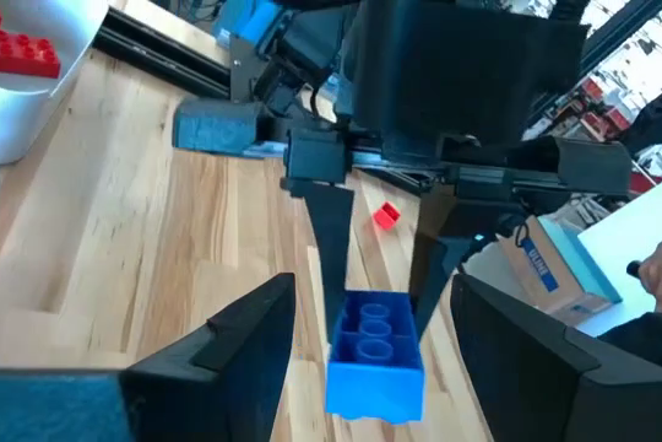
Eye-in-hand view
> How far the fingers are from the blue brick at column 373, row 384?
Something like 42 millimetres.
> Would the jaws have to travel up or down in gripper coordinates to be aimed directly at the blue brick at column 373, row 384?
The gripper should go down.
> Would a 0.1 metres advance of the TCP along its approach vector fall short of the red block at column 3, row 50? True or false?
True.
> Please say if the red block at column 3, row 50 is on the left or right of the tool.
From what I can see, left.
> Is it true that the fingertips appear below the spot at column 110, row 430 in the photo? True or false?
False.
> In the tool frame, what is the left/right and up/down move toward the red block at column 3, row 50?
It's 312 millimetres left and 81 millimetres up.
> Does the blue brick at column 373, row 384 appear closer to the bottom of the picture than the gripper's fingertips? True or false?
True.
